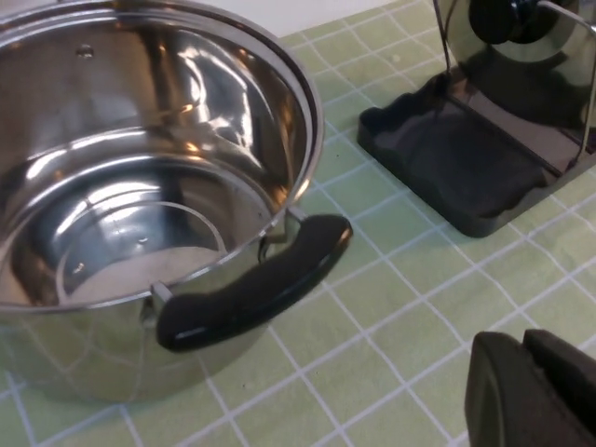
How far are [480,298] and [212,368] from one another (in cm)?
18.6

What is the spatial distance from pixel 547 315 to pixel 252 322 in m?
0.267

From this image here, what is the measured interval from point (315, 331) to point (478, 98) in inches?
11.29

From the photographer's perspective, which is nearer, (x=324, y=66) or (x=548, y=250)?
(x=548, y=250)

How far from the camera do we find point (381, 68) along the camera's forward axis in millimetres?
566

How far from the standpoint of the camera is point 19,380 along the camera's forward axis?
1.168 ft

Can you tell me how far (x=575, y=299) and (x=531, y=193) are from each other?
0.093m

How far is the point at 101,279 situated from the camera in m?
0.402

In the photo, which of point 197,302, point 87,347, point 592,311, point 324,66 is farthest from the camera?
point 324,66

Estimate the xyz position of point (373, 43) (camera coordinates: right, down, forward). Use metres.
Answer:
(0.083, -0.197, 0.594)

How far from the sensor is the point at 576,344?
0.363 meters

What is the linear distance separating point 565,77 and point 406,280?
0.176 metres

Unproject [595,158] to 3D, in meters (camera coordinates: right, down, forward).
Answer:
(0.250, -0.060, 0.471)

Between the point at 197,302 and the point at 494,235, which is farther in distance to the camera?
the point at 494,235

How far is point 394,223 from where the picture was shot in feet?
1.426

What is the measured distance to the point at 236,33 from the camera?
1.194 ft

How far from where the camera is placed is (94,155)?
1.434ft

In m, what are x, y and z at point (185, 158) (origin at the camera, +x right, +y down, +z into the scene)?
(-0.087, -0.058, 0.449)

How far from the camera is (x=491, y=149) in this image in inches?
19.01

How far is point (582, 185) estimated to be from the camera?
455 millimetres

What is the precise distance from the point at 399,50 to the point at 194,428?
1.401ft

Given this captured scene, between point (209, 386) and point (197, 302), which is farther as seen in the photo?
point (209, 386)

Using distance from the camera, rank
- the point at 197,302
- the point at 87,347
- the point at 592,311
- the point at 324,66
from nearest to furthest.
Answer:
the point at 197,302 < the point at 87,347 < the point at 592,311 < the point at 324,66
